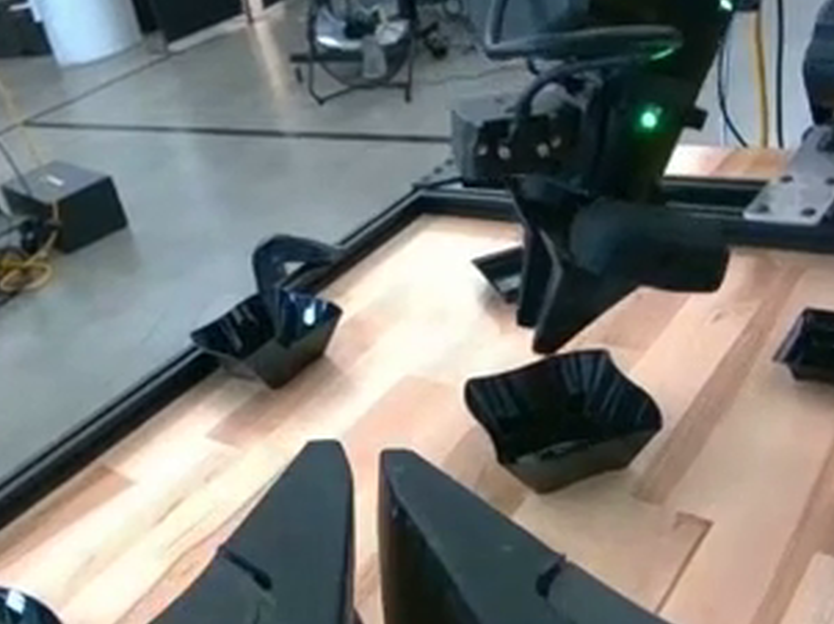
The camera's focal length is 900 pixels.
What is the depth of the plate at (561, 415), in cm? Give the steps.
Real size ≈ 8.5 cm
Opposite edges: (493, 441), (645, 391)
Size in pixels = √((645 - 493)² + (441 - 391)²) = 160 px
Depth = focal length · real size / size in pixels = 900 · 8.5 / 160 = 47.8 cm
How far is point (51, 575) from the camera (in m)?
0.507
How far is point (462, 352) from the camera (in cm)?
60.7
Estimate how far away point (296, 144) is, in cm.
389.5
